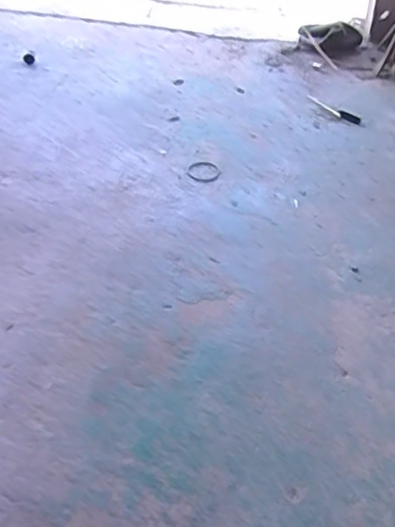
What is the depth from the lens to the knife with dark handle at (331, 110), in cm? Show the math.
Edges: (307, 97), (361, 120)
Actual size parallel to the image plane ≈ 17.4 cm
Size in pixels = √((361 - 307)² + (120 - 97)²) = 59 px
Focal length ≈ 570 px
Distance from the camera = focal length × actual size / size in pixels = 570 × 17.4 / 59 = 168.1 cm
